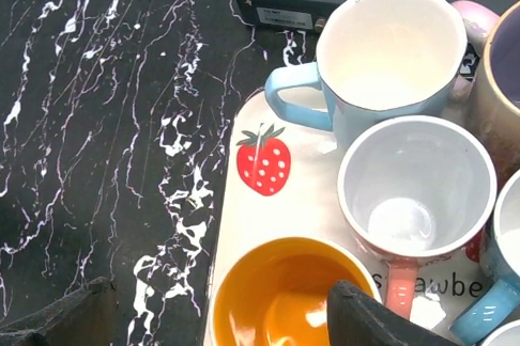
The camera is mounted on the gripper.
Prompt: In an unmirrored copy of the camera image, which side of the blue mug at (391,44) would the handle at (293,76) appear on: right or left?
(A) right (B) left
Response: (B) left

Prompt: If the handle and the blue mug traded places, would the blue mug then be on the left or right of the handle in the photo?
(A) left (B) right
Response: (A) left

